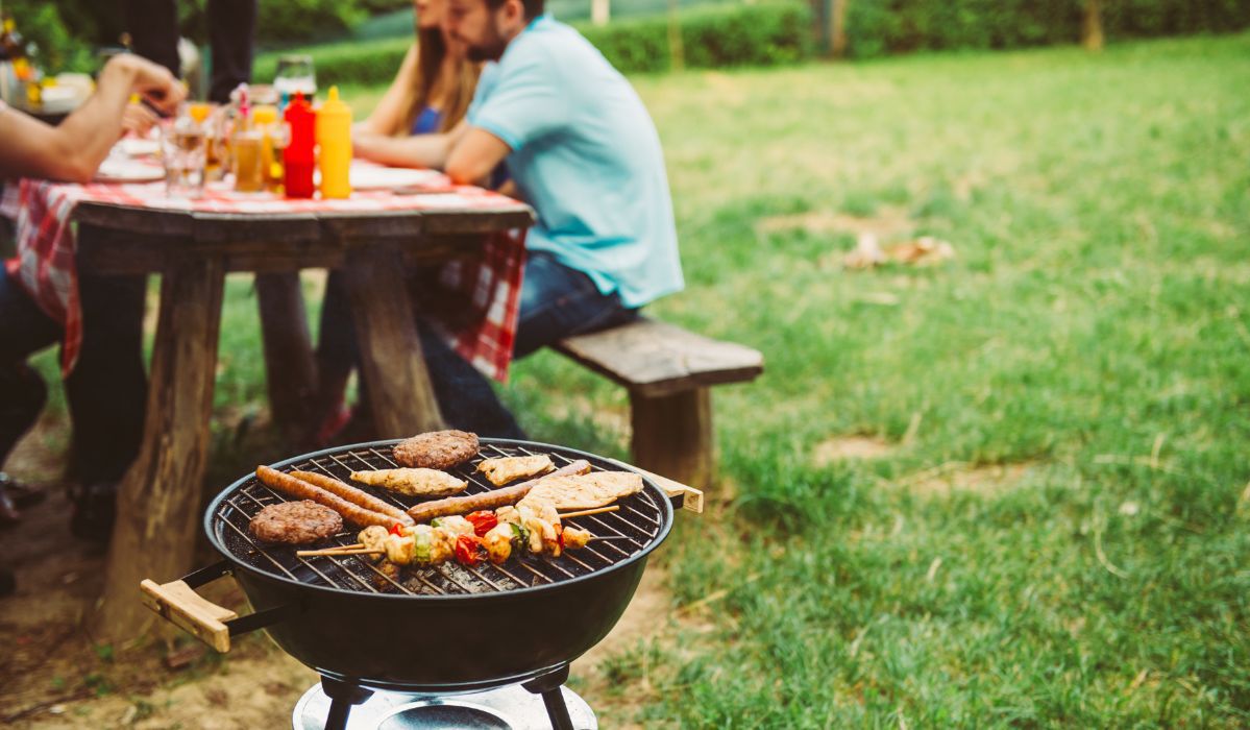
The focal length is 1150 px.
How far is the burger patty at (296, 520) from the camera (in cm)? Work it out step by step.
Edge pixels: (249, 522), (343, 522)
Actual span ≈ 15.8 cm
Span in pixels = 343 − 249 = 94 px
Depth = focal length × actual span / span in pixels = 1150 × 15.8 / 94 = 193.3 cm
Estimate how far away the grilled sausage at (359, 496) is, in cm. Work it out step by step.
Edge pixels: (295, 469), (414, 522)
Actual span ≈ 23.4 cm
Span in pixels = √((414 − 295)² + (522 − 469)²) = 130 px
Depth = focal length × actual span / span in pixels = 1150 × 23.4 / 130 = 207.0 cm
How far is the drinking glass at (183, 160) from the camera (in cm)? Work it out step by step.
Edge pixels: (183, 114), (185, 195)
Actual span ≈ 23.0 cm
Span in pixels = √((185 − 183)² + (195 − 114)²) = 81 px
Depth = focal length × actual span / span in pixels = 1150 × 23.0 / 81 = 326.5 cm
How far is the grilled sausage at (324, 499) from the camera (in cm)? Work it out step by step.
Edge pixels: (255, 471), (386, 526)
Actual span ≈ 25.1 cm
Span in pixels = √((386 − 255)² + (526 − 471)²) = 142 px
Depth = focal length × actual span / span in pixels = 1150 × 25.1 / 142 = 203.3 cm
